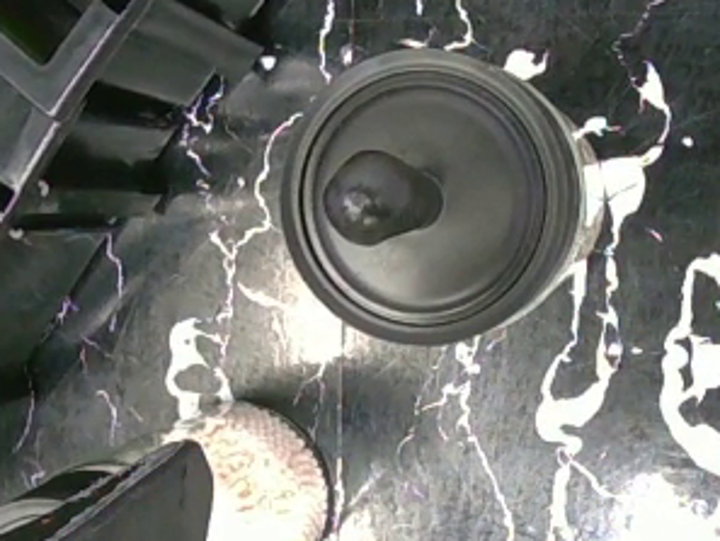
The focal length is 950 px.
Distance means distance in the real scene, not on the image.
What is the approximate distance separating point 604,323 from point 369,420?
8.5cm

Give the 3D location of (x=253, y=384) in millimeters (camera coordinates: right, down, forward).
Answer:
(-36, 40, 332)

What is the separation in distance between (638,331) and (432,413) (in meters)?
0.073

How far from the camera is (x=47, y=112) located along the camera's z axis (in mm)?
250

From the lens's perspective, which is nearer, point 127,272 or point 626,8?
point 626,8

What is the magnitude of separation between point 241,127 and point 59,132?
0.263 feet

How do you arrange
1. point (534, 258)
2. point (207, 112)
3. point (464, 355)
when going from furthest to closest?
1. point (207, 112)
2. point (464, 355)
3. point (534, 258)

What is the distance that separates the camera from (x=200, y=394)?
338 mm

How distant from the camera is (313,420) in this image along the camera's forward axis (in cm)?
32.6

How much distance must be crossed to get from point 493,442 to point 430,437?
0.070ft

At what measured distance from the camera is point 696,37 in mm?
281

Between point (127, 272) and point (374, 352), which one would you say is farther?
point (127, 272)

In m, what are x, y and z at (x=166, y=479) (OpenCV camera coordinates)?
(-0.027, 0.029, 0.133)

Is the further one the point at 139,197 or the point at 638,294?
the point at 139,197

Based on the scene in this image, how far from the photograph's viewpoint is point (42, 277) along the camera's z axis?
318mm

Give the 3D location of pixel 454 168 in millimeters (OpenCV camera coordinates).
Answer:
(19, -20, 194)

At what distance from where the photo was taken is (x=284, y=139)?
1.059 feet

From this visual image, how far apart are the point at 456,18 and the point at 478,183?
0.413 feet

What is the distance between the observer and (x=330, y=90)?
0.203 m

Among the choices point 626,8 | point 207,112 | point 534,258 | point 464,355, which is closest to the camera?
point 534,258

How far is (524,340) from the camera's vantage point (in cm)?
30.2

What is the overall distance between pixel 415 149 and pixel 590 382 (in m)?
0.132

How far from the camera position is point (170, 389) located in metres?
0.342
